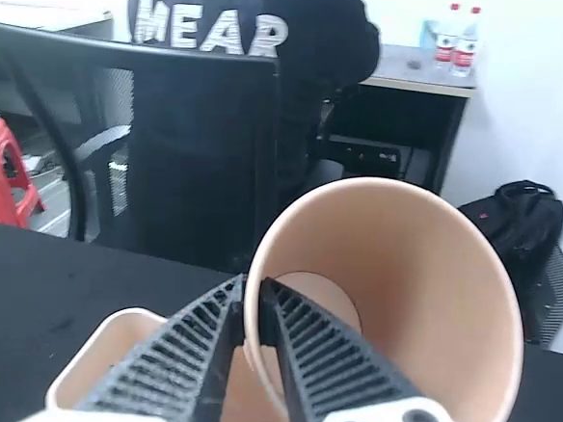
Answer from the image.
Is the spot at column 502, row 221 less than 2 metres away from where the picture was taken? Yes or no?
Yes.
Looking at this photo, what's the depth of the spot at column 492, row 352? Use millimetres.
Roughly 138 millimetres.
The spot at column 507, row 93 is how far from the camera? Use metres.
Roughly 1.322 metres.
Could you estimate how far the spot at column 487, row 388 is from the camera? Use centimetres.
Roughly 13.4 centimetres.
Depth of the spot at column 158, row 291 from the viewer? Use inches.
Roughly 18.7 inches.
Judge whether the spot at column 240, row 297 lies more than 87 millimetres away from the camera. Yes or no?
Yes.
